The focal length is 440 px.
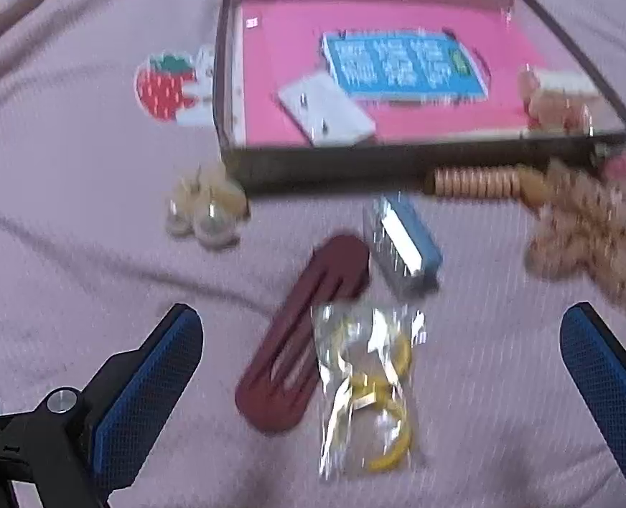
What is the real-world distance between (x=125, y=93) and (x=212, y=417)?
0.22 metres

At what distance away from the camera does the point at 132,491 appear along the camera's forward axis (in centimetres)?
16.9

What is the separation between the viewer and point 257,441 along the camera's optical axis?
0.609ft

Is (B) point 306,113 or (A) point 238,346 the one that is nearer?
(A) point 238,346

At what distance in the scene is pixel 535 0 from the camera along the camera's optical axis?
0.35 meters

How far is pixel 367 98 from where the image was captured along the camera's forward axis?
296mm

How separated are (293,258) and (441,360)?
0.300 feet

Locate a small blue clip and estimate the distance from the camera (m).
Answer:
(403,243), 0.211 m

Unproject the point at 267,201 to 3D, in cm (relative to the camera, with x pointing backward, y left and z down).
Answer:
(-24.8, 2.6, -2.9)

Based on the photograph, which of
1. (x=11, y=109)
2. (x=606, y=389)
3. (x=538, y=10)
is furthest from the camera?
(x=538, y=10)

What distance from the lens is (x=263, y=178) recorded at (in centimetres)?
24.1

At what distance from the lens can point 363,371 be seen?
203 mm

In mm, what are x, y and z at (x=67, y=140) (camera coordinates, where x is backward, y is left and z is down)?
(-259, 168, -68)

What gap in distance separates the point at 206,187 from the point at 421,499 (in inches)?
7.26

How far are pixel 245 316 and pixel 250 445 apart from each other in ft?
0.21

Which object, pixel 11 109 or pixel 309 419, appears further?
pixel 11 109

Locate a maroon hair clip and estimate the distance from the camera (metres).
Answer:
(307, 326), 0.215 metres

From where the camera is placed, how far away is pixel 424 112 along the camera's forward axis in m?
0.29

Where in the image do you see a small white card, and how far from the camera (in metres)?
(325,107), 0.275 metres

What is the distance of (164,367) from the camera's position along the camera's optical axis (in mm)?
95

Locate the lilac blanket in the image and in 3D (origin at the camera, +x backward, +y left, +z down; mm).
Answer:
(19, 176), at (-242, 195, -41)
